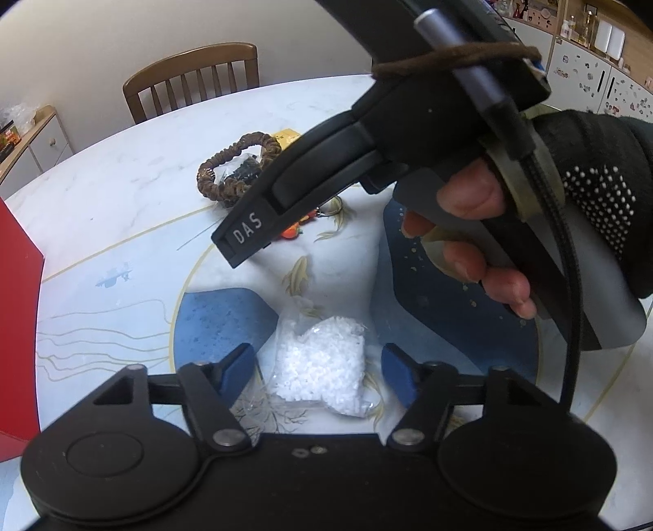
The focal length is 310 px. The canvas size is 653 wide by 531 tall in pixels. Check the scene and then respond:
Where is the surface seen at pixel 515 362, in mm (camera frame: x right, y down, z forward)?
(121, 52, 156)

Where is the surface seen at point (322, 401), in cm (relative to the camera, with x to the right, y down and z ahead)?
(0.1, 6.0, 14.0)

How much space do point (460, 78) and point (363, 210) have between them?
190 millimetres

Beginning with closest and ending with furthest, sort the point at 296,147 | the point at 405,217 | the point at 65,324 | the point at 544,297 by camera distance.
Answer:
the point at 296,147, the point at 544,297, the point at 405,217, the point at 65,324

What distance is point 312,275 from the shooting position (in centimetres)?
20.0

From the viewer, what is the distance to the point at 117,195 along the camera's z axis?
10.69 inches

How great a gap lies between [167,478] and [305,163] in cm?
8.4

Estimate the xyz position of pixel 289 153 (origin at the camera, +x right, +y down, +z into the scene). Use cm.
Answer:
(-0.9, -3.6, 8.3)

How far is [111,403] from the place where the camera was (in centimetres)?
6.7

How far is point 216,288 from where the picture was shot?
19.5 centimetres

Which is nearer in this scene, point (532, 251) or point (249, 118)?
point (532, 251)

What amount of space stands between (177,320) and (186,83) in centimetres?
97.3

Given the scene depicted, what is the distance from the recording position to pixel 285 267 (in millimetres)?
204

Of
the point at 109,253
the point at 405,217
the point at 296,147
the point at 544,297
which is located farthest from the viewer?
the point at 109,253

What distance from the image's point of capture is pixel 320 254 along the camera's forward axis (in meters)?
0.21

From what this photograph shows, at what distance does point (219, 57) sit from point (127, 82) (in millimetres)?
304

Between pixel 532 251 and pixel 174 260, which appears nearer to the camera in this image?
pixel 532 251

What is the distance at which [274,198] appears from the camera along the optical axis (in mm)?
94

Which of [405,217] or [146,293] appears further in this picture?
[146,293]

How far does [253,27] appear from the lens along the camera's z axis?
0.78 metres

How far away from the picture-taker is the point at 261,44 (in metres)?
0.85

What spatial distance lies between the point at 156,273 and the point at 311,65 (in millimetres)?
1149

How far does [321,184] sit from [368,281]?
0.388ft
